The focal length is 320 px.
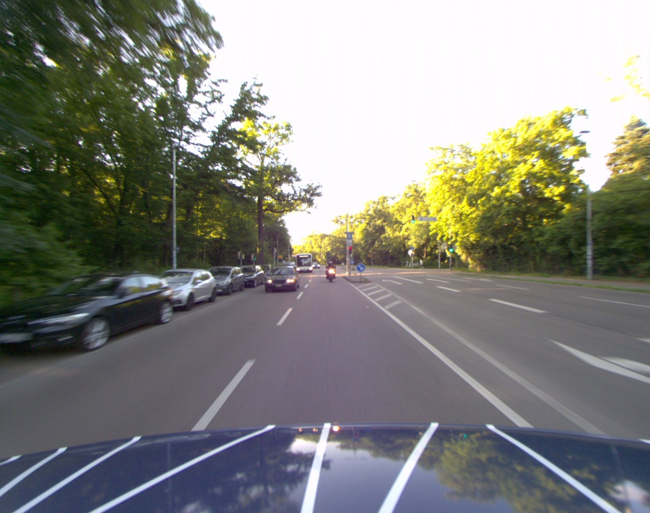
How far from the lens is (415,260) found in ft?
189

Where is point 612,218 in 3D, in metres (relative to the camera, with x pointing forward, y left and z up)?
(17.19, -15.66, 2.04)

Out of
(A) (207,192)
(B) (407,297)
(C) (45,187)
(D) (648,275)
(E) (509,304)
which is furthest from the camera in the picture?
(A) (207,192)

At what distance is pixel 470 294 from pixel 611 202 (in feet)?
29.1

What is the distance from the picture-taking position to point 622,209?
16077mm

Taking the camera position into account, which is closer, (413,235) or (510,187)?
(510,187)

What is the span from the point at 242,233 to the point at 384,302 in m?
39.8

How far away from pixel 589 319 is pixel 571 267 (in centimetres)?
1653

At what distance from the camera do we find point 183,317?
10392 mm

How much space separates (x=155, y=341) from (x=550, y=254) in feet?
84.6

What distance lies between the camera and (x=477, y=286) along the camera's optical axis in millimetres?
16375

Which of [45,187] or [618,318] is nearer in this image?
[618,318]

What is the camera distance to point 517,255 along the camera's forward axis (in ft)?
88.7

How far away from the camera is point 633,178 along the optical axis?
1366cm

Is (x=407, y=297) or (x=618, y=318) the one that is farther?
(x=407, y=297)

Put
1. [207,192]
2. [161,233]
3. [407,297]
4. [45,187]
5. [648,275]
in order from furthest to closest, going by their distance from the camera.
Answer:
[207,192] > [161,233] > [45,187] > [648,275] > [407,297]

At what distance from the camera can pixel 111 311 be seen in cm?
637

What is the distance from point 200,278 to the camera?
12.4 metres

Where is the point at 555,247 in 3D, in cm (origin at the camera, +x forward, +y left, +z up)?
(2126, -1554, 60)

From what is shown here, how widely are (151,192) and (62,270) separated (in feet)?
44.8

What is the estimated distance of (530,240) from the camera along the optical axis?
24638 mm

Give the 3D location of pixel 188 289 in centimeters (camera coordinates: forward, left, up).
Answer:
(1116, 480, -118)

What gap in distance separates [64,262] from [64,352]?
7.70 m
